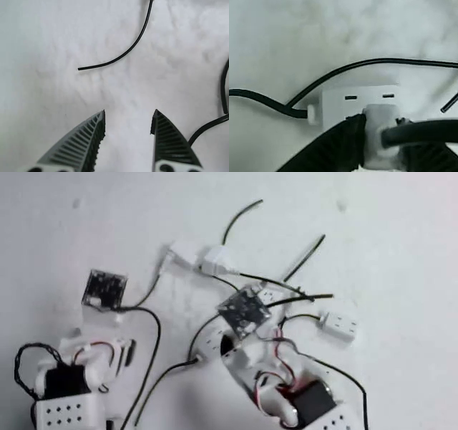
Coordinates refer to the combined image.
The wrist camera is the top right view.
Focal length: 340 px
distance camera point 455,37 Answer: 23.2 centimeters.
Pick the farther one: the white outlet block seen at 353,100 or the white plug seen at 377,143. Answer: The white outlet block.
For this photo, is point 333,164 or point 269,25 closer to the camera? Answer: Point 333,164.
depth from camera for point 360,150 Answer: 12.7 centimeters.
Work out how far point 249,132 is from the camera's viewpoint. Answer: 21.5 centimeters.
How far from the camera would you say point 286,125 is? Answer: 21.6 centimeters.
